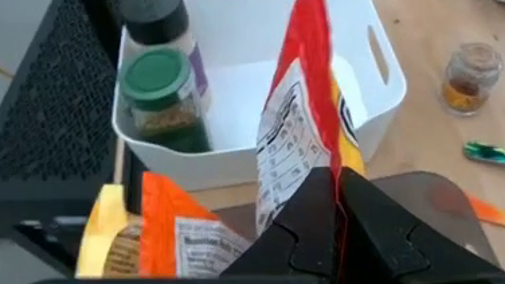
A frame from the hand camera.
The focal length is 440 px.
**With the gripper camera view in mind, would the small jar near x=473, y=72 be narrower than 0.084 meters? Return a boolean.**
true

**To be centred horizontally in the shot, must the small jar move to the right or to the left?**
left

